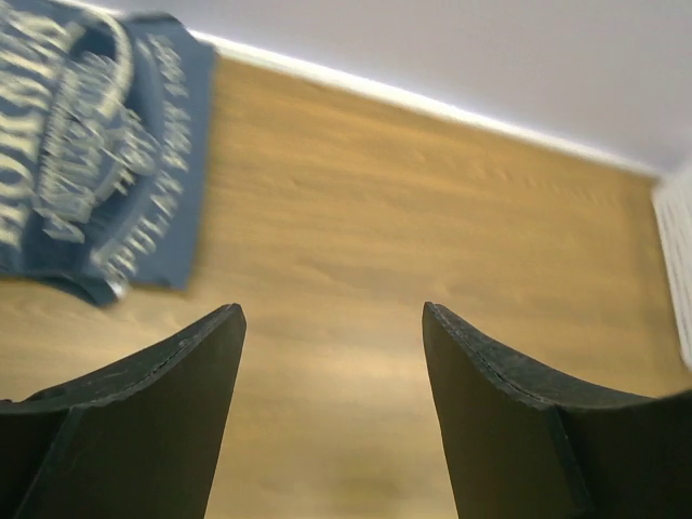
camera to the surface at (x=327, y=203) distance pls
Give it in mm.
487 mm
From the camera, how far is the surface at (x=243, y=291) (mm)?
433 mm
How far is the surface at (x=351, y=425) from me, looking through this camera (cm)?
43.4 cm
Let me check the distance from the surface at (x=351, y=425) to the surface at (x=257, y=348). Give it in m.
0.125 m
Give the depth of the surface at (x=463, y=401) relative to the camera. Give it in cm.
9.7 cm
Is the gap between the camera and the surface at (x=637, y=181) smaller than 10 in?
no
